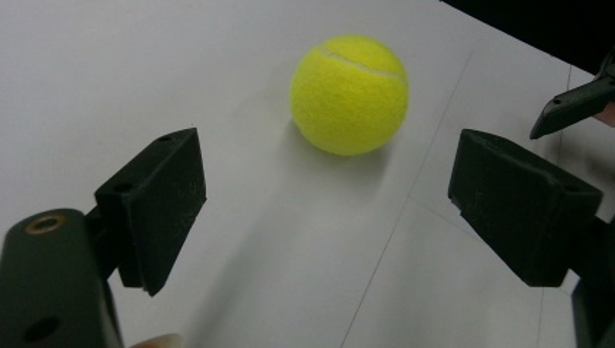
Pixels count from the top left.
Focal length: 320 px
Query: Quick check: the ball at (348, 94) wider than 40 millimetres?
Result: Yes.
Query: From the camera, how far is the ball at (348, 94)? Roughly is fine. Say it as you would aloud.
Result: One hundred fifty millimetres.
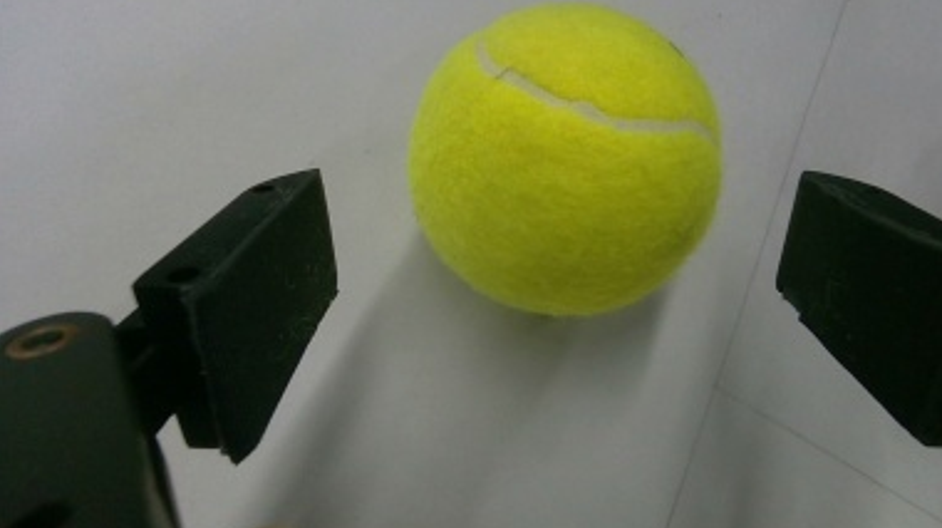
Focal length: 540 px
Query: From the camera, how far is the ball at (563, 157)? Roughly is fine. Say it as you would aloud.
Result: Eighty-seven millimetres.
